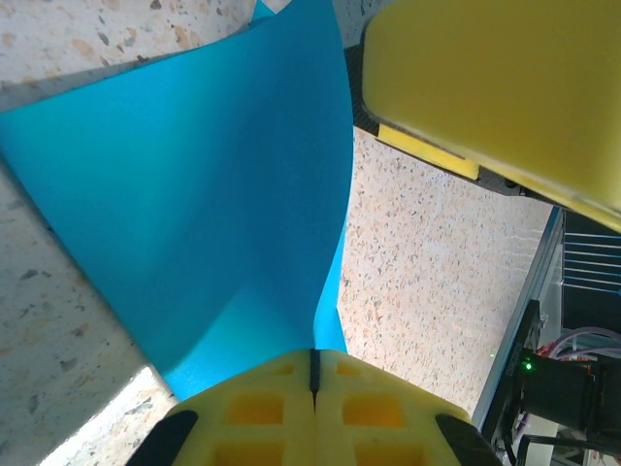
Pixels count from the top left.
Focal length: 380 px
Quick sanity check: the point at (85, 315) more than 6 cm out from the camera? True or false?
true
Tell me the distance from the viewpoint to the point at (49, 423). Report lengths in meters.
0.080 m
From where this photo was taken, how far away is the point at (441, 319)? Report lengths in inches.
9.7 in
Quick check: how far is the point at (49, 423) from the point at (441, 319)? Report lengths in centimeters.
21.9 cm
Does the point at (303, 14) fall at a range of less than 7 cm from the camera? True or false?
false
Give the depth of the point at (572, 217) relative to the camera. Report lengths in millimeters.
596 mm
